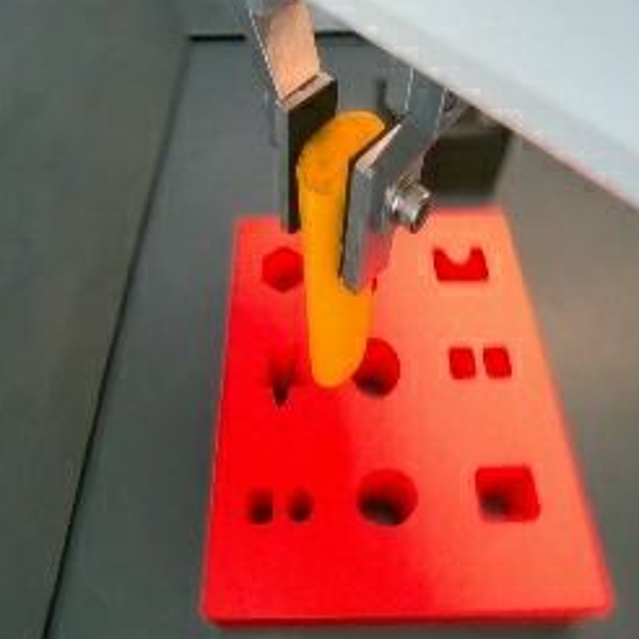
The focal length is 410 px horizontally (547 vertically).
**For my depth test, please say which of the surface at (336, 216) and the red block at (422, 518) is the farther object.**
That's the red block at (422, 518).

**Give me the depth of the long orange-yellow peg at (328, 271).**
Approximately 5.7 in.

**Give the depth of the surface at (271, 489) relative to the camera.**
Roughly 10.0 in.

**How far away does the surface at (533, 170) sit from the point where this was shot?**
17.4 in, roughly.

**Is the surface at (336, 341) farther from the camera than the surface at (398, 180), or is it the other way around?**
The surface at (336, 341).

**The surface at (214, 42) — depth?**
The depth is 21.9 in.

